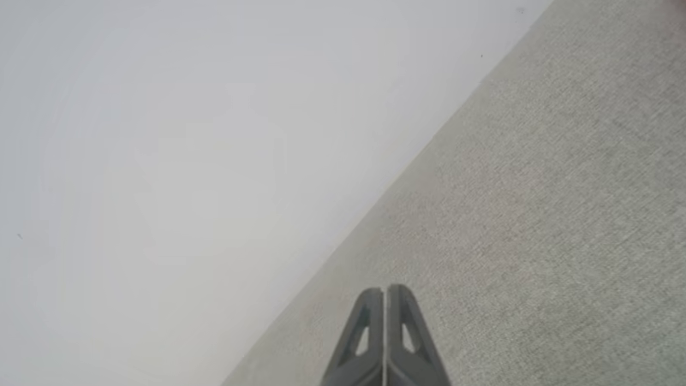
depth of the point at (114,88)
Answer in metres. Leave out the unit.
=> 0.518
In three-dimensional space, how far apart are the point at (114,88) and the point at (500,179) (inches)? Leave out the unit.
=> 18.2
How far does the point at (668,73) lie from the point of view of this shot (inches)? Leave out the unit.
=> 7.3
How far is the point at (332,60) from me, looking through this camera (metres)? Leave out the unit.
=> 0.540
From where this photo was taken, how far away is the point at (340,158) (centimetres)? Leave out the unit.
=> 59.2
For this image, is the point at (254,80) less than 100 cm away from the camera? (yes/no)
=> Yes
